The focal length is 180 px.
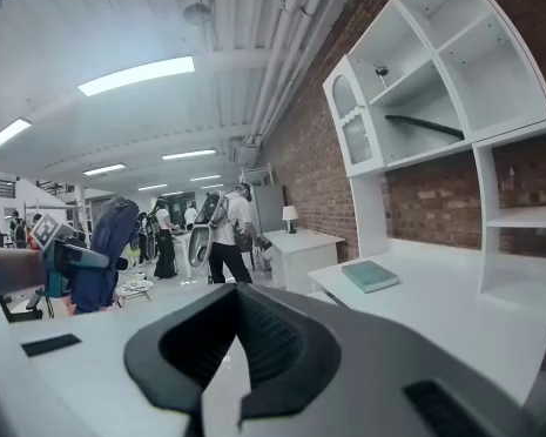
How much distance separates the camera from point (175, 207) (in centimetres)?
383.6

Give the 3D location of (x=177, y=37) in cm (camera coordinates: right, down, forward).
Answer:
(-82.5, -174.1, 102.4)

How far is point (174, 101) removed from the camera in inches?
80.57

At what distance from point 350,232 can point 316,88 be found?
1470 millimetres

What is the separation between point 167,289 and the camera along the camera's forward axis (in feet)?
8.209

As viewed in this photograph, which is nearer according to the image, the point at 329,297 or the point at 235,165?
the point at 329,297

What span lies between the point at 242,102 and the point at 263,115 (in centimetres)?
48.2

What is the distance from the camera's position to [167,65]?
1.032 metres

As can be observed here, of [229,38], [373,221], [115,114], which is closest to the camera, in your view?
[373,221]

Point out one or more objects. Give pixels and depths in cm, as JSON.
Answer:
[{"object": "umbrella", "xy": [109, 246], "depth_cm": 24.1}]

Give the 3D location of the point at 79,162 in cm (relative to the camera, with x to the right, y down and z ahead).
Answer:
(-434.4, -118.4, 243.3)

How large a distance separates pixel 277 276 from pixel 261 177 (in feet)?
7.014

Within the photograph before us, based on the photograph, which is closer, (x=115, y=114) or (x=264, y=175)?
(x=115, y=114)

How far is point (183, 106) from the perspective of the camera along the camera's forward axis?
2234 mm

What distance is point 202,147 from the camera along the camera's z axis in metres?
3.593

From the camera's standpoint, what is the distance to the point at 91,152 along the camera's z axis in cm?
249.0

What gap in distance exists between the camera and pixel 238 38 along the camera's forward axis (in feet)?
4.210

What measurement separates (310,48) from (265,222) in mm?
2474
